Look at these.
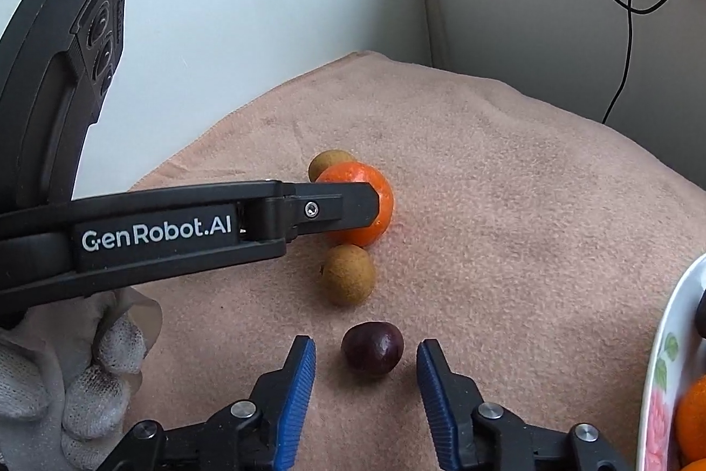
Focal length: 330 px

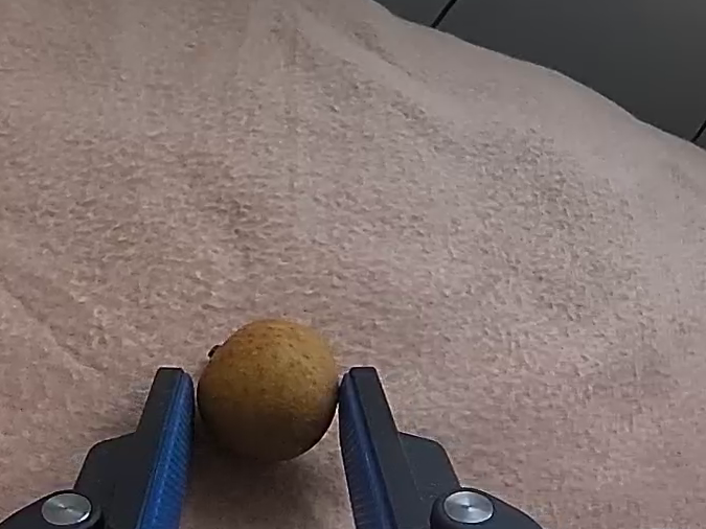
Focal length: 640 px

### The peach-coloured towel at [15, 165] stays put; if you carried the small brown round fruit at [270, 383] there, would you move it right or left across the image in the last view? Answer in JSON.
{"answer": "left"}

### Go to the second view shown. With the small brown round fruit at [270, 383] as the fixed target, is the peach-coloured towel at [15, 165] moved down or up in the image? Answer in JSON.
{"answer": "down"}

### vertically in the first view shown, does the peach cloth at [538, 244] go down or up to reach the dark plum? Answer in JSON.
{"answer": "down"}

